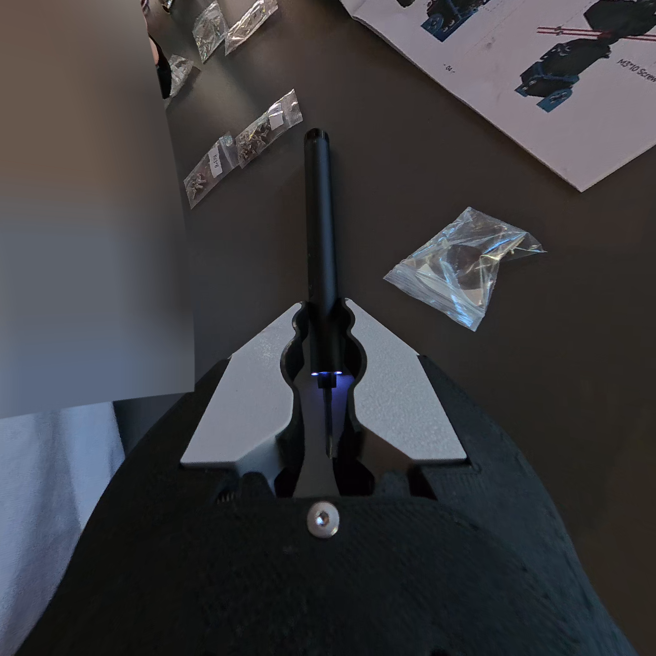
Pixel column 330, row 581 is how far from the camera? Use a full sentence.
Answer: Seen from the camera, pixel column 330, row 581 lies at a depth of 1.7 inches.
Range to pixel column 580, row 70? Use a full sentence.
Answer: The distance from the camera to pixel column 580, row 70 is 4.9 inches.
Next: pixel column 577, row 193 or pixel column 509, row 590, which is closer to the camera? Use a full sentence.
Answer: Of pixel column 577, row 193 and pixel column 509, row 590, the shallower in depth is pixel column 509, row 590.
distance from camera to pixel column 634, row 398? Tell me briefly.
Answer: Pixel column 634, row 398 sits 3.8 inches from the camera.
If you measured straight from pixel column 181, row 127 to pixel column 577, row 193 with a ruler, what would you get? Use a full sentence.
Answer: Between pixel column 181, row 127 and pixel column 577, row 193, the distance is 13.2 inches.
